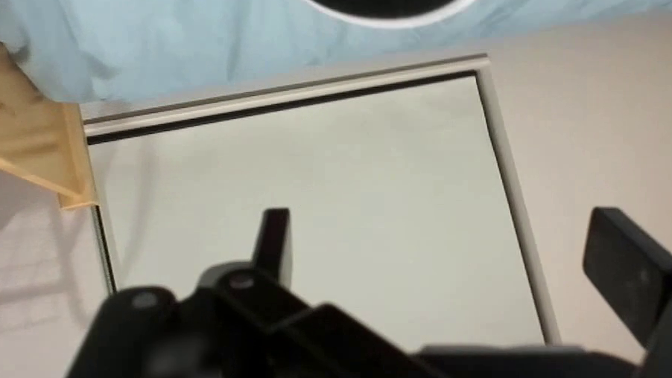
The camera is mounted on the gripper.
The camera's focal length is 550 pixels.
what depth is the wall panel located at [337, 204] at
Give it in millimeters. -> Roughly 1630 mm.
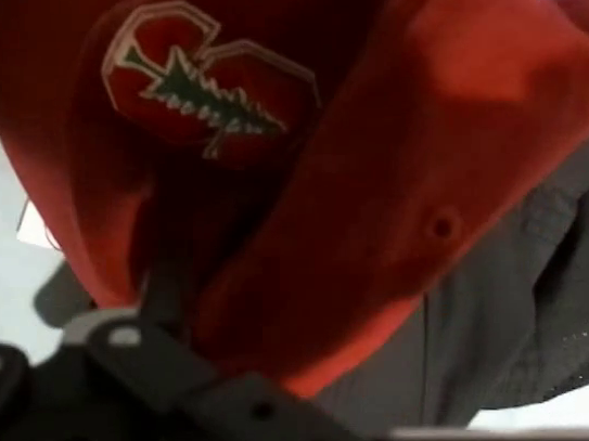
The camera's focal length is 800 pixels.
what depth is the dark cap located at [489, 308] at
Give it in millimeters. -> Roughly 266 mm.
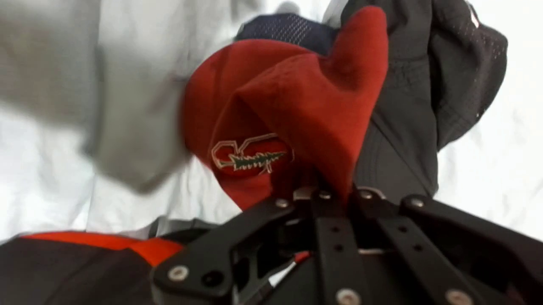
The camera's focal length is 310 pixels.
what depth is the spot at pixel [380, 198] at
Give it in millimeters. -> Roughly 126 mm.
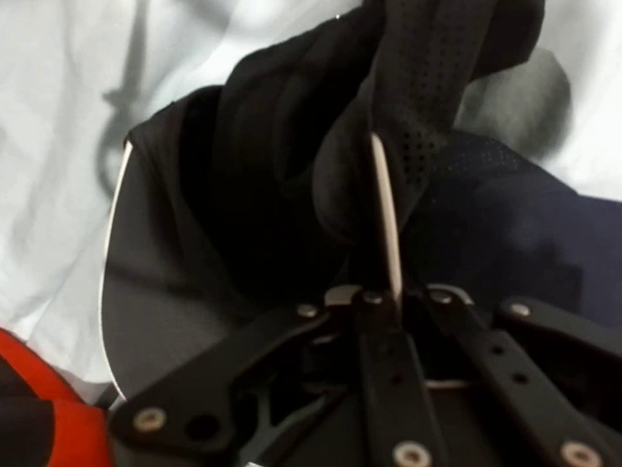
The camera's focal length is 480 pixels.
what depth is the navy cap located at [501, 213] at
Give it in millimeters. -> Roughly 185 mm.
